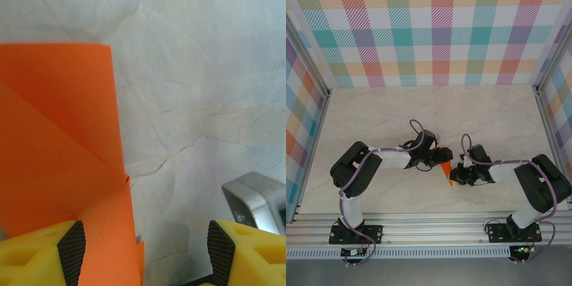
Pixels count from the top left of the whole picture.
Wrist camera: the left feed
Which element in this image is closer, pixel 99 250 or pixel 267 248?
pixel 267 248

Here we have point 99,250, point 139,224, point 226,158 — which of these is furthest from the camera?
point 226,158

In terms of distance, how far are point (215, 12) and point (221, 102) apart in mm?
62

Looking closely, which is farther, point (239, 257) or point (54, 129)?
point (54, 129)

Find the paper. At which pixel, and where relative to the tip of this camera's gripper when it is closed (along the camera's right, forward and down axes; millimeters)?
(46, 155), offset (-38, -4, -31)

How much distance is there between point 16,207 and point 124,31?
0.087 meters

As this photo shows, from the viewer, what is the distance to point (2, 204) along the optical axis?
3.14 inches

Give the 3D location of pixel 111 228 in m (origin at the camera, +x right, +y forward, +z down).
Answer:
(-0.015, 0.110, 0.041)

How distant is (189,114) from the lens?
15.1cm

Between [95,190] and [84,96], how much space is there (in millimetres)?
41

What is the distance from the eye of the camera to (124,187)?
0.378 feet

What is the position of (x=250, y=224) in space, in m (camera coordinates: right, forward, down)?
(0.056, 0.120, 0.042)

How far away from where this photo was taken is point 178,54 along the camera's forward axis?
137 millimetres

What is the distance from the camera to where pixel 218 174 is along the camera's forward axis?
187mm

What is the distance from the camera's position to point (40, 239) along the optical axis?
0.236 feet

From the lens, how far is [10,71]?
7.6cm

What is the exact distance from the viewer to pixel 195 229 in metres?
0.172

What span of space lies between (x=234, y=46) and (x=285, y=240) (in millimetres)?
159
